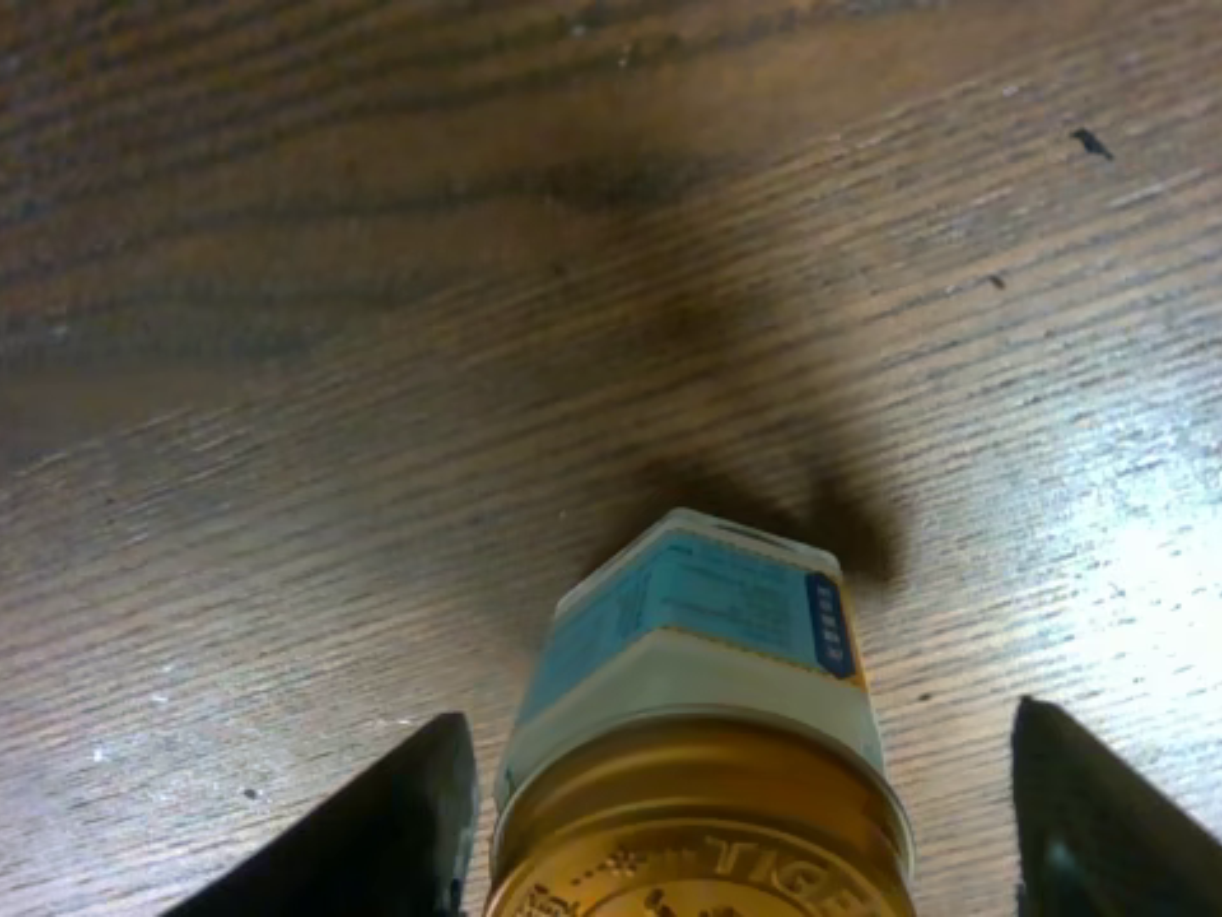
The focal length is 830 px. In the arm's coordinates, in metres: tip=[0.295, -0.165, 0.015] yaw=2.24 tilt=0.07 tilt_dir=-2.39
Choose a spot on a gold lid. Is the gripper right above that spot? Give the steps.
Gold lid: at (703, 816)
Spot straight below the gripper: (711, 636)
Offset right in the picture ≈ 0.000 m
Offset up in the picture ≈ 0.013 m, ignoring height (the point only appears below the landing spot because of the viewpoint)
Picture right, in the arm's axes = (cos(yaw), sin(yaw)) = (cos(2.24), sin(2.24)) = (-0.620, 0.784)
Picture up, in the arm's axes = (-sin(yaw), cos(yaw)) = (-0.784, -0.620)
Move = offset right · picture right + offset up · picture up = 0.000 · (-0.620, 0.784) + 0.013 · (-0.784, -0.620) = (-0.010, -0.008) m
New position = tip + move = (0.295, -0.165) + (-0.010, -0.008) = (0.285, -0.173) m
Distance to move = √((-0.010)² + (-0.008)²) = 0.013 m
Lined up (within 0.02 m)? 0.013 < 0.02, so yes
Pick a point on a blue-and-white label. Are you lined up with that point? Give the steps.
Blue-and-white label: at (698, 587)
Spot straight below the gripper: (711, 636)
Offset right in the picture ≈ -0.002 m
Offset up in the picture ≈ 0.019 m
Picture right, in the arm's axes = (cos(yaw), sin(yaw)) = (cos(2.24), sin(2.24)) = (-0.620, 0.784)
Picture up, in the arm's axes = (-sin(yaw), cos(yaw)) = (-0.784, -0.620)
Move = offset right · picture right + offset up · picture up = -0.002 · (-0.620, 0.784) + 0.019 · (-0.784, -0.620) = (-0.014, -0.013) m
New position = tip + move = (0.295, -0.165) + (-0.014, -0.013) = (0.281, -0.178) m
Distance to move = √((-0.014)² + (-0.013)²) = 0.019 m
Lined up (within 0.02 m)? 0.019 < 0.02, so yes
